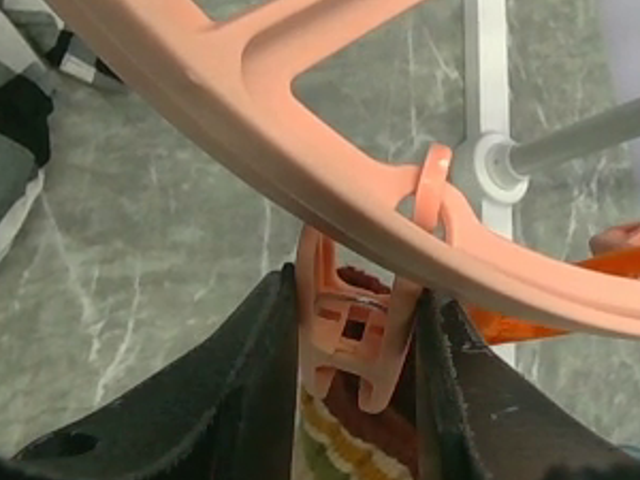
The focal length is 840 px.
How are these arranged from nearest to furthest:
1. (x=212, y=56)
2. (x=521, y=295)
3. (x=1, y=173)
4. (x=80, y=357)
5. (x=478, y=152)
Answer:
(x=212, y=56) → (x=521, y=295) → (x=1, y=173) → (x=80, y=357) → (x=478, y=152)

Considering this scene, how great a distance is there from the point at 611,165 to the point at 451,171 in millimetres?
197

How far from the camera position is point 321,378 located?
0.520 feet

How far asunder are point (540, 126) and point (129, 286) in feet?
1.26

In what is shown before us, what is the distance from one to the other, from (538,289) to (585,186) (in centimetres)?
61.7

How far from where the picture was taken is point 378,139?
59.3 cm

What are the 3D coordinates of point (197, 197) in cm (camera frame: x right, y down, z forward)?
(-7.3, -2.6, 51.0)

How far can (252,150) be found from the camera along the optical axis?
0.348ft

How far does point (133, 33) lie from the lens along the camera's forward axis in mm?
97

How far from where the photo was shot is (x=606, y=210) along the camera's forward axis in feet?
2.35

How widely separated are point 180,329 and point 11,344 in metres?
0.09

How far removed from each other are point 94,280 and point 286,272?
1.131 ft

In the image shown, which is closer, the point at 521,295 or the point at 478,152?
the point at 521,295

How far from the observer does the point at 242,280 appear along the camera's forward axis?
51.5cm

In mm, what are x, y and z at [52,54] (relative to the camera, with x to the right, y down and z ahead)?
(-148, -103, 473)

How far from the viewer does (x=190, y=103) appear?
0.10m

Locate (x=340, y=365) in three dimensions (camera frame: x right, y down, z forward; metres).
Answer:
(0.004, 0.022, 0.151)

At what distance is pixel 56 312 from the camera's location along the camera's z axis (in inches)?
17.90

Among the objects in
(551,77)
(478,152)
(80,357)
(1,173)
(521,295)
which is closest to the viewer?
(521,295)

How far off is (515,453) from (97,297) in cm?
41.5

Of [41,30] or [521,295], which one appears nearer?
[521,295]

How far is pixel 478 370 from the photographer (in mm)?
100

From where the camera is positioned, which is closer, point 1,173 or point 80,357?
point 1,173
